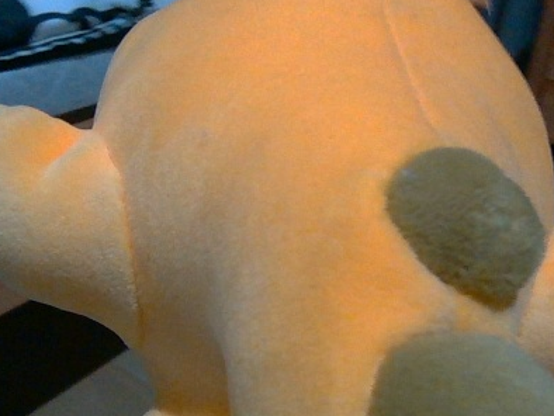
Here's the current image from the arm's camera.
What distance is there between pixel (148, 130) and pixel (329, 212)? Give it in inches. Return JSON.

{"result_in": 2.0}

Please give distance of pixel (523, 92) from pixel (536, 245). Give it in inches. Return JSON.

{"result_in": 2.8}

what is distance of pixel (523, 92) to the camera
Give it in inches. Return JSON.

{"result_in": 4.9}

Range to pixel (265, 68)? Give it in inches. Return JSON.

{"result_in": 3.7}

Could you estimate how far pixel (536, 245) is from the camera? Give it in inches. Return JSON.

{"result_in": 2.5}

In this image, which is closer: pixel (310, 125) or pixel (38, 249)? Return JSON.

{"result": "pixel (310, 125)"}

